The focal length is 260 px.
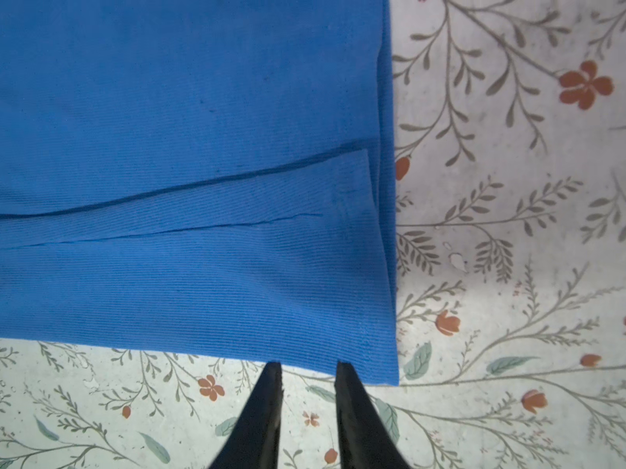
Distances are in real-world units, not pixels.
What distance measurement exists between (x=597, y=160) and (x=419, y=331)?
10.8 centimetres

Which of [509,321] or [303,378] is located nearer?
[509,321]

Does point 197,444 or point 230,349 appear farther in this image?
point 197,444

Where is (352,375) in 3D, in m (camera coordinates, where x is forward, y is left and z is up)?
(0.085, -0.013, -0.042)

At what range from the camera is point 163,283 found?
155mm

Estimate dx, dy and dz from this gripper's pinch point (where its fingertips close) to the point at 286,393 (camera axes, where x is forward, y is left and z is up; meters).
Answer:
(0.071, 0.014, -0.045)

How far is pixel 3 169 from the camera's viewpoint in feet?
0.53

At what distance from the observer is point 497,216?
0.13 m

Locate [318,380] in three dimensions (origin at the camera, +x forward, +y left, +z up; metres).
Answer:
(0.161, -0.003, -0.083)

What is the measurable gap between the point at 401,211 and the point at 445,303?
0.05 m

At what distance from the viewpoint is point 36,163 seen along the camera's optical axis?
158 millimetres

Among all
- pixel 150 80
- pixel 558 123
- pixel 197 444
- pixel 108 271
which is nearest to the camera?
pixel 558 123

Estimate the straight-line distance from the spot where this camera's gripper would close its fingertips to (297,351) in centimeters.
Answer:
5.0

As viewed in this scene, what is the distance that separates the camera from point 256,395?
0.08 meters

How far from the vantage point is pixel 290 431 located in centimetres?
17.0

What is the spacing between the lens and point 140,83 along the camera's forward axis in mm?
141

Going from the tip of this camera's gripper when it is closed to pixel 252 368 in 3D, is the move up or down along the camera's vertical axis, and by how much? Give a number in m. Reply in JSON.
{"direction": "down", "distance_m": 0.031}

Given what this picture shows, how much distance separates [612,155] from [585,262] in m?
0.04

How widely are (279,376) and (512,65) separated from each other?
6.10 inches

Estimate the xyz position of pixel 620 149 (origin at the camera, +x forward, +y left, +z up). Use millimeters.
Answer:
(114, -133, 35)

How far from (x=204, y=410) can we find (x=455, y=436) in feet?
0.52

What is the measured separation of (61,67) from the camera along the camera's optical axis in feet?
0.48

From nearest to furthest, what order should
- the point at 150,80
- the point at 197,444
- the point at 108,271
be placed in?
the point at 150,80 → the point at 108,271 → the point at 197,444

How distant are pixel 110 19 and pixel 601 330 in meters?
0.29

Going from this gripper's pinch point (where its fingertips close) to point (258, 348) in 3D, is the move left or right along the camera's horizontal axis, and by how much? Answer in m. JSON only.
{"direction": "left", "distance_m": 0.029}

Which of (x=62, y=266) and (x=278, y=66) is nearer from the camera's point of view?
(x=278, y=66)

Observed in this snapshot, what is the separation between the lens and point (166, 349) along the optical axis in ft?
0.57
